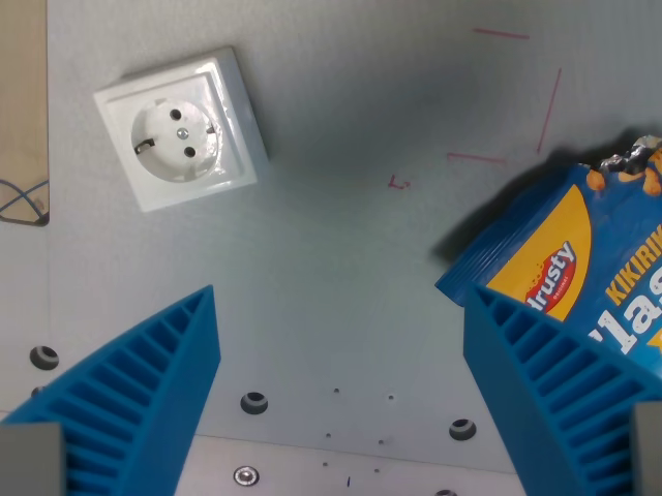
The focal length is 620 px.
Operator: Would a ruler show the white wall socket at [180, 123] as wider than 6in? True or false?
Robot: false
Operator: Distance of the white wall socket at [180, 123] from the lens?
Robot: The camera is 0.311m from the white wall socket at [180, 123].
